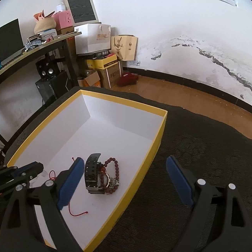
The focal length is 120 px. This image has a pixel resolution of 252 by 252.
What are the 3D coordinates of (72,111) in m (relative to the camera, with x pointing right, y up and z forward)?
(-0.149, 0.040, 0.305)

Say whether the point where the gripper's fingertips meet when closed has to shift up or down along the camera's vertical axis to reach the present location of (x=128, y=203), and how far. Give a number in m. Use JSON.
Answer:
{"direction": "down", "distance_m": 0.101}

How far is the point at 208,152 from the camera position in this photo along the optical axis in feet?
0.834

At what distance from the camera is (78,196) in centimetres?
21.2

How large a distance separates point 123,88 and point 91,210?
1327 millimetres

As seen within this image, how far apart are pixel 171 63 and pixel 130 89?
61.5 centimetres

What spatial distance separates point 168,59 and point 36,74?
4.988 feet

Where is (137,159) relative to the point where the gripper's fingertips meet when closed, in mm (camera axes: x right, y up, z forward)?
(24, -39, 138)

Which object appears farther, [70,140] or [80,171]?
[70,140]

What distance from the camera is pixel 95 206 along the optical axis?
19.8 centimetres

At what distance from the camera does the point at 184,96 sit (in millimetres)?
1185

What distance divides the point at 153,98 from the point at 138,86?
0.307 meters

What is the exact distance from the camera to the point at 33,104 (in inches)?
40.56

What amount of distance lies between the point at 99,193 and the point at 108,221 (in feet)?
0.323

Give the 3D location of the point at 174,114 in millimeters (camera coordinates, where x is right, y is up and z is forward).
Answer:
(156, 36, 362)

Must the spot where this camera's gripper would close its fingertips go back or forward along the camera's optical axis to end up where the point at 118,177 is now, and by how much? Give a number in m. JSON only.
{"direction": "forward", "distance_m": 0.112}

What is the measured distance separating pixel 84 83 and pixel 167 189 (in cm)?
112.9

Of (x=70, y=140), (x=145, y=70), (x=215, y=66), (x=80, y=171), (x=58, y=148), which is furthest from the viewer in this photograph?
(x=145, y=70)

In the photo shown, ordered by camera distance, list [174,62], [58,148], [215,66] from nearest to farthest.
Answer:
[58,148]
[215,66]
[174,62]

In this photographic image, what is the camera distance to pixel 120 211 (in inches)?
5.75

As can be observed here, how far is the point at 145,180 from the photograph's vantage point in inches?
9.17

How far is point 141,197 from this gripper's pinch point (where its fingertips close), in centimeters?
13.7

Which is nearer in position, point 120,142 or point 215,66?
point 120,142

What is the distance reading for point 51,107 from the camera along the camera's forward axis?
1.524 feet

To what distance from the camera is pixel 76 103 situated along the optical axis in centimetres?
30.9

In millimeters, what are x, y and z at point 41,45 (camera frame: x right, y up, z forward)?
(-539, 514, 472)

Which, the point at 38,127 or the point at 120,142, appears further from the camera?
the point at 120,142
